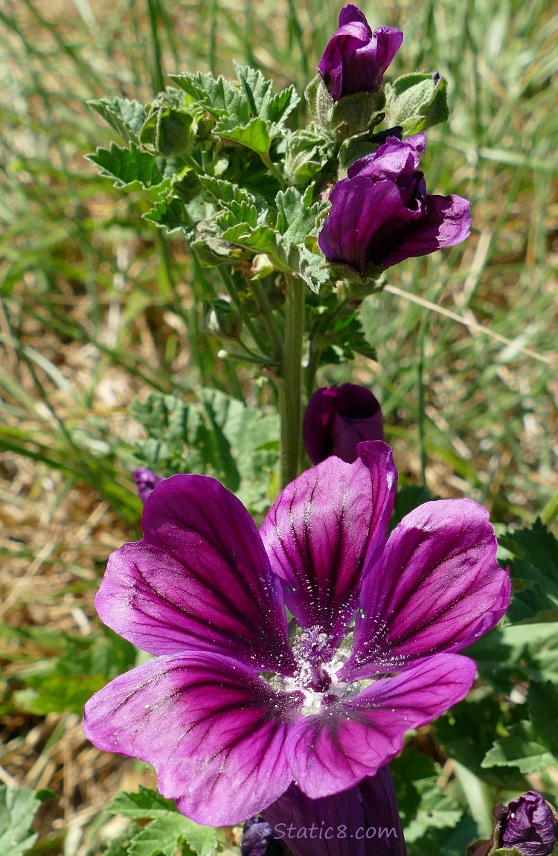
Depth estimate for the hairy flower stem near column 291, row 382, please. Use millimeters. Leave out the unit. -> 204
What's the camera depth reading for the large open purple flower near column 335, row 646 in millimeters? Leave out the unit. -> 189
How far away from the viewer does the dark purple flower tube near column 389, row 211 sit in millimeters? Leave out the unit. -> 163
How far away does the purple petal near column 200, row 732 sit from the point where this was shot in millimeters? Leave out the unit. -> 165
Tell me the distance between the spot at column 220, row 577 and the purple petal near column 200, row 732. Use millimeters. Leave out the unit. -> 23
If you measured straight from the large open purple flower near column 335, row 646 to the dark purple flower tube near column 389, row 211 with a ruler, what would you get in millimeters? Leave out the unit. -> 62
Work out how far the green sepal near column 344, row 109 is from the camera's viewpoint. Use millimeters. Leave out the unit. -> 175
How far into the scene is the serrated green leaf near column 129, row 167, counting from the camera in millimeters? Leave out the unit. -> 190
